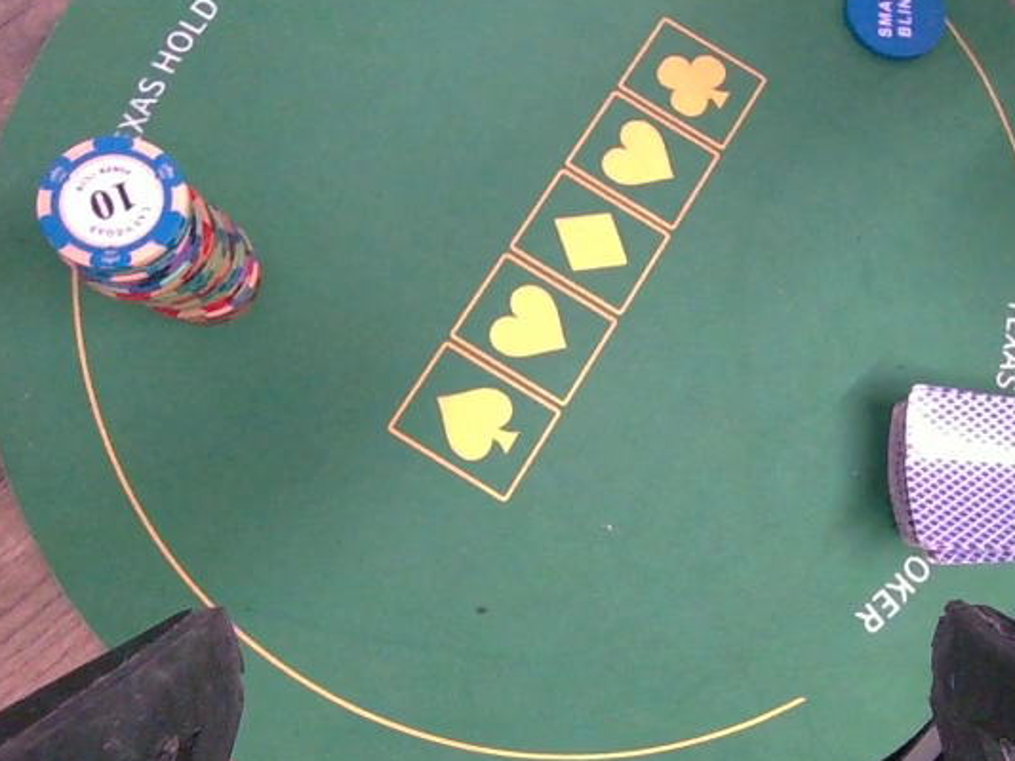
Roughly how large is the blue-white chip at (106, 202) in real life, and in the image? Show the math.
Real size ≈ 4.1 cm
Edges: (37, 202), (187, 202)
Size in the image = 187 − 37 = 150 px
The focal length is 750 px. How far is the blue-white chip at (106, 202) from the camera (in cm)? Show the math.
Depth = focal length × real size / size in the image = 750 × 4.1 / 150 = 20.5 cm
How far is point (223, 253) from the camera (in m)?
0.259
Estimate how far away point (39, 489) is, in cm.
28.1
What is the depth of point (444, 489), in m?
0.297
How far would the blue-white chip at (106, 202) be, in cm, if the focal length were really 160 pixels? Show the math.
Depth = focal length × real size / size in the image = 160 × 4.1 / 150 = 4.4 cm
